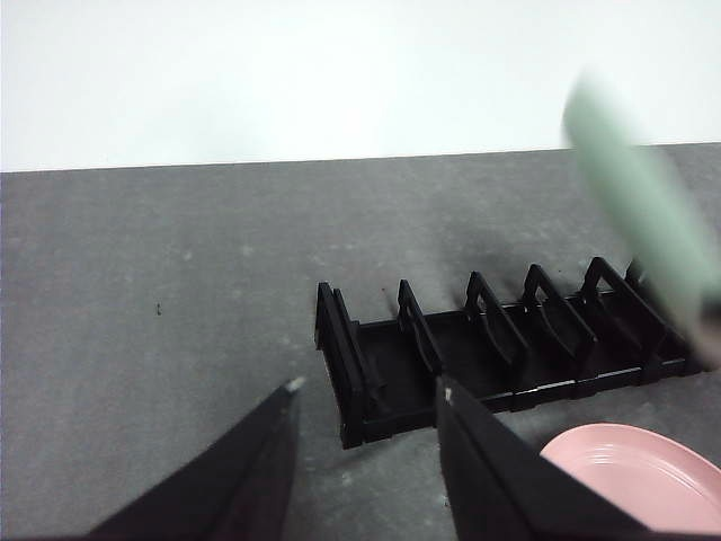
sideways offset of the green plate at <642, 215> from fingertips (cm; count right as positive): 15
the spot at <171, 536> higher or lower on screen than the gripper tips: lower
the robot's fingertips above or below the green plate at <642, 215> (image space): below
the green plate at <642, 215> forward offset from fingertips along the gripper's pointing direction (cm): 17
